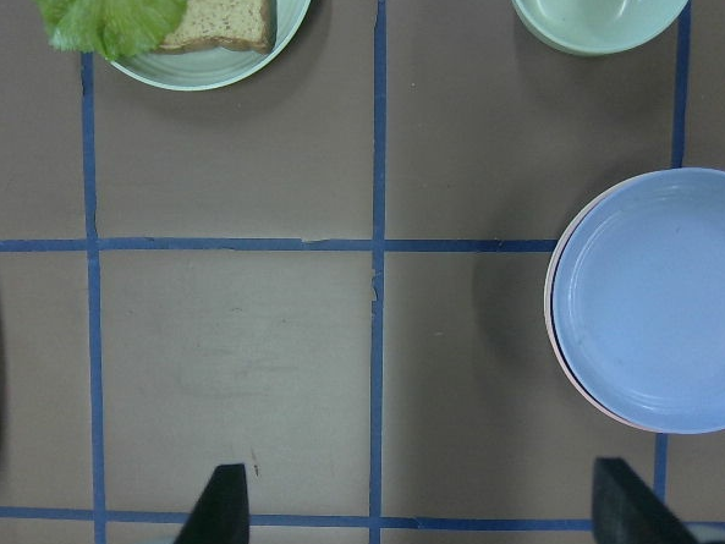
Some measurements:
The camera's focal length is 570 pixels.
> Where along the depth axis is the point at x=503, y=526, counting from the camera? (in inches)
Its depth is about 19.1 inches.
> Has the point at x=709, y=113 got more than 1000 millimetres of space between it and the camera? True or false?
false
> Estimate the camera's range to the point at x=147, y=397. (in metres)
Close to 0.492 metres.
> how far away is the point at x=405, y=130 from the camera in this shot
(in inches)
That's 18.2 inches.
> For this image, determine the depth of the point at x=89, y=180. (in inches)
Its depth is about 18.9 inches.
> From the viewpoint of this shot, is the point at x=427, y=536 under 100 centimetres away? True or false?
true
